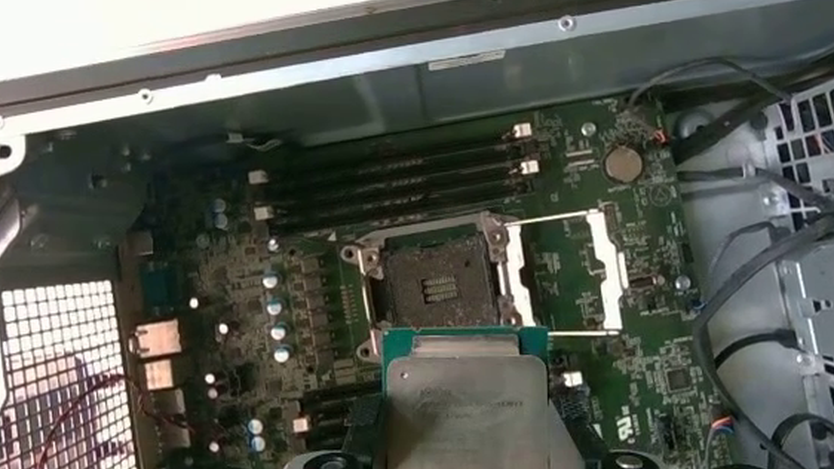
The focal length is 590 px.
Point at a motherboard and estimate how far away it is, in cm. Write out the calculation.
Position in the image: (534, 217)
Endpoints: (138, 350), (695, 283)
Size in the image = √((695 − 138)² + (350 − 283)²) = 561 px
Actual size ≈ 30.1 cm
Distance = focal length × actual size ÷ size in the image = 590 × 30.1 ÷ 561 = 31.7 cm
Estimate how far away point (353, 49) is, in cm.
18.9
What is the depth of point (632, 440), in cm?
32.2
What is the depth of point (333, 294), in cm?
33.1
